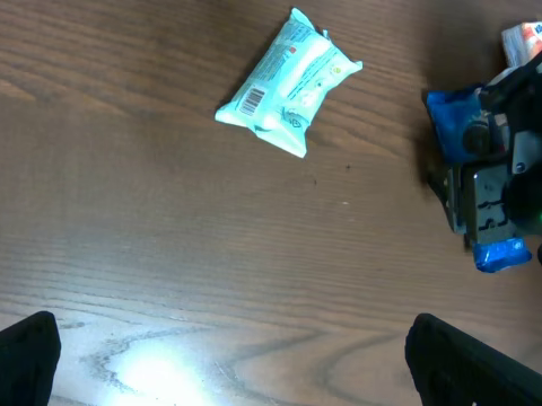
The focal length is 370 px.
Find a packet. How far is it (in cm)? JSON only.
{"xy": [302, 68], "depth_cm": 31.7}
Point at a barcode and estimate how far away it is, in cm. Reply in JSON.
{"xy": [256, 94], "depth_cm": 31.1}
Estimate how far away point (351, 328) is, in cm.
36.2
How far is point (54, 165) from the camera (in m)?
0.306
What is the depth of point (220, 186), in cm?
33.5
